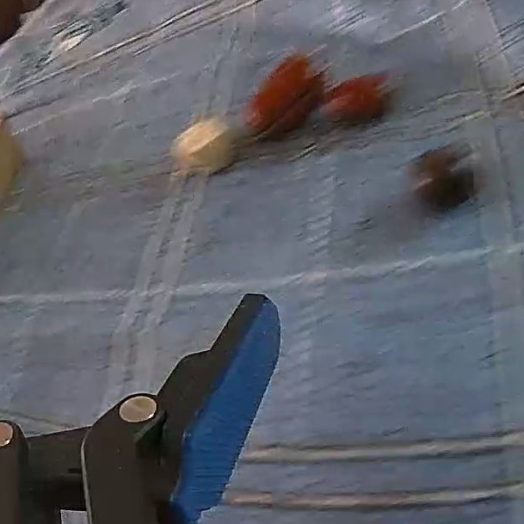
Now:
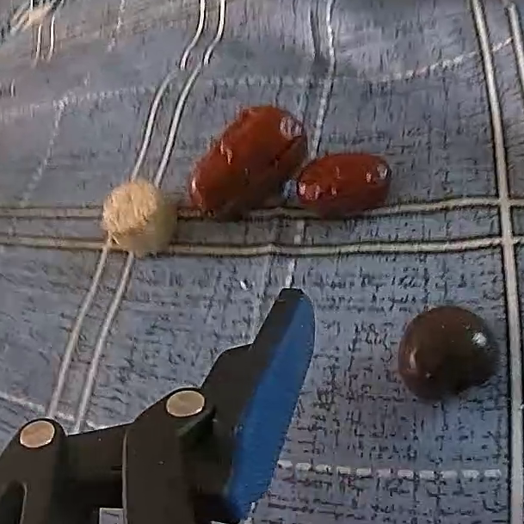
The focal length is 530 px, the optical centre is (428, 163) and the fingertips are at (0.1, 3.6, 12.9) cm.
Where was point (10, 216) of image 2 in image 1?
[84, 178]
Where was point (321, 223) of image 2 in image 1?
[346, 129]
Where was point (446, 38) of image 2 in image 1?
[423, 6]
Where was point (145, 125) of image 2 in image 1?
[196, 95]
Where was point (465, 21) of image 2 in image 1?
out of view
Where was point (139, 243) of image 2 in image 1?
[211, 160]
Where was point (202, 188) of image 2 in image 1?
[255, 115]
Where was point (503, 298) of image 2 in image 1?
[488, 147]
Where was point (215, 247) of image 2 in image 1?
[269, 155]
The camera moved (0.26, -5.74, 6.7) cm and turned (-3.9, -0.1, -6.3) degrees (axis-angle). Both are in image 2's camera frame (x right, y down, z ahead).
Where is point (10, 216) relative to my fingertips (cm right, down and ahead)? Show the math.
Match in image 1: (84, 178)
Lens distortion: too large to triangulate
Depth ≈ 19.6 cm
Right of the camera ≈ -20.1 cm
Down from the camera ≈ 2.5 cm
From the fingertips = (right, down, depth) - fingertips = (-20.1, 2.5, 19.6) - (0.1, 3.6, 12.9) = (-20.2, -1.1, 6.7) cm
Between the fingers? no
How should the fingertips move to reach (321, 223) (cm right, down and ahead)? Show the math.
Match in image 1: (346, 129)
Lens distortion: small
Corrected for the turn = (346, 129) rotated by (3.9, 0.1, 6.3) degrees = (353, 84)
Parallax in y = 84 - 223 = -139 px
Pixels from centre = 84 - 163 = -79 px
Depth = (focal length * move down - pixels from centre * move ahead) / parallax = (530 * (-5.74) - (-79) * 6.7) / (-139) = (-3042.2 - (-529.3)) / (-139) = -2512.9 / (-139) = 18.1 cm
Right of the camera = (x - centre x) * depth / focal length = (321 - 428) * 18.1 / 530 = -3.7 cm
Down from the camera = (y - centre y) * depth / focal length = (223 - 163) * 18.1 / 530 = 2.0 cm
From the fingertips = (right, down, depth) - fingertips = (-3.7, 2.0, 18.1) - (0.1, 3.6, 12.9) = (-3.8, -1.6, 5.2) cm
Between the fingers? no
